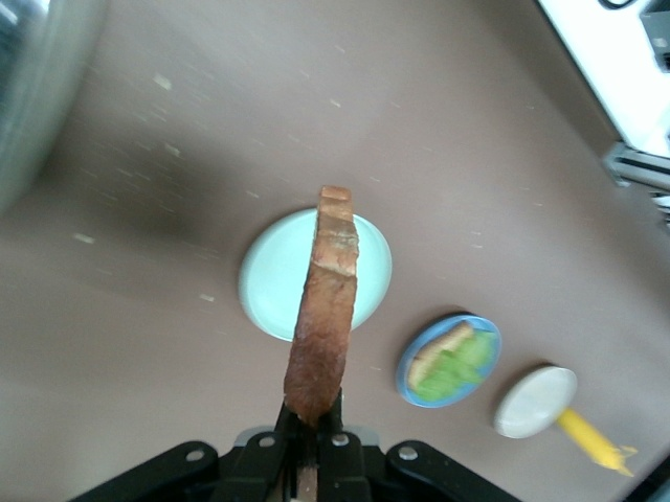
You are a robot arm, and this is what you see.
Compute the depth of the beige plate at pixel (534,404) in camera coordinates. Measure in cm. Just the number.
86.3
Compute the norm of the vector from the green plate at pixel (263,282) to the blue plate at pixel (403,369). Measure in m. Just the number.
0.304
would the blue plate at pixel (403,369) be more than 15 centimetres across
Yes
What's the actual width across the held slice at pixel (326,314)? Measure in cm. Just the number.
1.8
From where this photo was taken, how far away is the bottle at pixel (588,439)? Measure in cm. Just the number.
88.1
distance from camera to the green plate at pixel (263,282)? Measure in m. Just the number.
0.521
